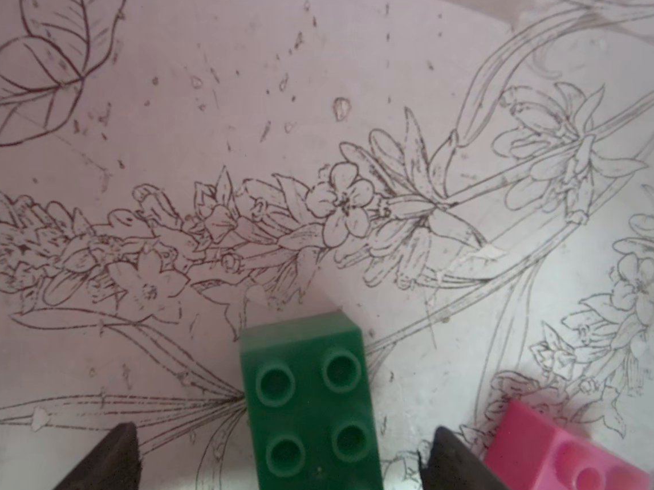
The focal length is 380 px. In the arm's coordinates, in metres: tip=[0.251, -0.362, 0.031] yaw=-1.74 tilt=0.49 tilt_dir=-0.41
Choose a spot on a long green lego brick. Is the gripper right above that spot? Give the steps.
Long green lego brick: at (315, 447)
Where the gripper would land: (285, 448)
Gap right in the picture ≈ 0.007 m
Gap up in the picture ≈ 0.000 m
Picture right, in the arm's axes = (cos(yaw), sin(yaw)) = (cos(-1.74), sin(-1.74)) = (-0.168, -0.986)
Picture up, in the arm's axes = (-sin(yaw), cos(yaw)) = (0.986, -0.168)
Move = gap right * picture right + gap up * picture up = 0.007 * (-0.168, -0.986) + 0.000 * (0.986, -0.168) = (-0.001, -0.007) m
New position = tip + move = (0.251, -0.362) + (-0.001, -0.007) = (0.250, -0.369) m
Length of the move = sqrt((-0.001)^2 + (-0.007)^2) = 0.007 m
Lined up (within 0.02 m)? 0.007 < 0.02, so yes
